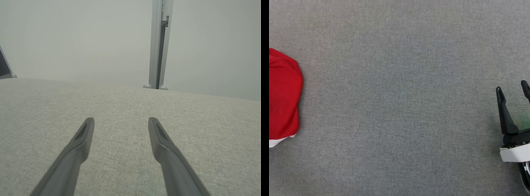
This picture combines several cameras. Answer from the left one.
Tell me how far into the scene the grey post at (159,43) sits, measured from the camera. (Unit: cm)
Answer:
56.2 centimeters
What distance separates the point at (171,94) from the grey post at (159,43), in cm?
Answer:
35.2 centimeters
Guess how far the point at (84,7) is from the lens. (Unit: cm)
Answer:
56.4 centimeters
